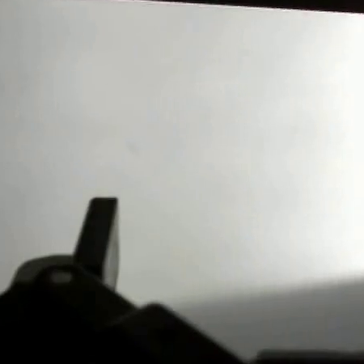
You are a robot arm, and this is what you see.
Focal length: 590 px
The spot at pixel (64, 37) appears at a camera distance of 41.5 cm.
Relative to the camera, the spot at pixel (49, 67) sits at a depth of 42.0 cm.
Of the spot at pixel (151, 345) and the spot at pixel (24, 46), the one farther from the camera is the spot at pixel (24, 46).
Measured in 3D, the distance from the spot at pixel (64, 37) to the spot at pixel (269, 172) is 17.7 cm.
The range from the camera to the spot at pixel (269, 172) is 43.7 cm.
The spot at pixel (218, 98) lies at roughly 42.5 cm from the camera.
